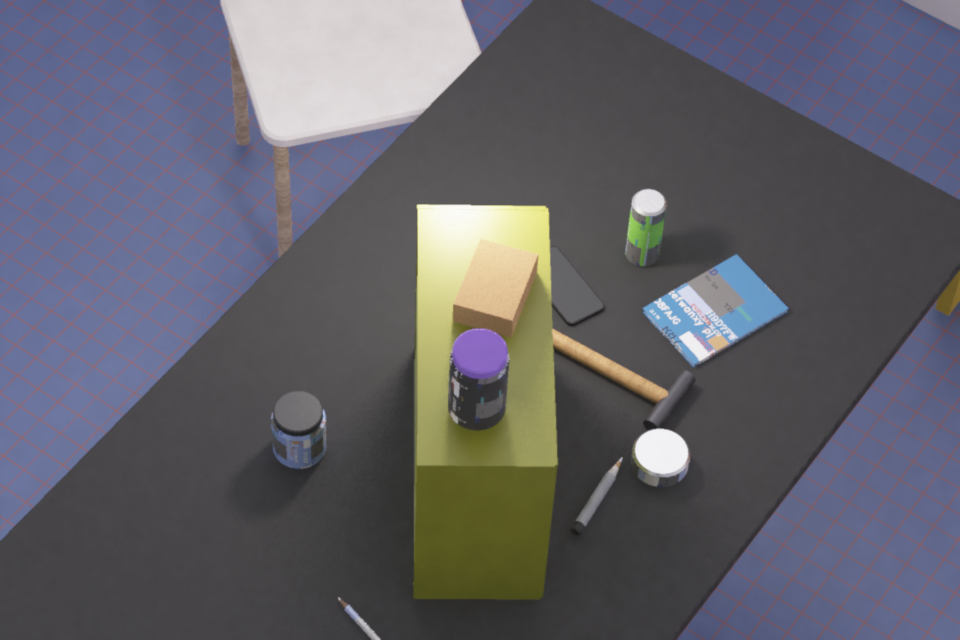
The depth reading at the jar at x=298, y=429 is 12 ft.
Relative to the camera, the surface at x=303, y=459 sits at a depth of 12 ft.
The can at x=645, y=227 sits 12 ft from the camera.
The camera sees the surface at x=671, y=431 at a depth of 12 ft.
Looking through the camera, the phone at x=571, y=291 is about 13 ft away.
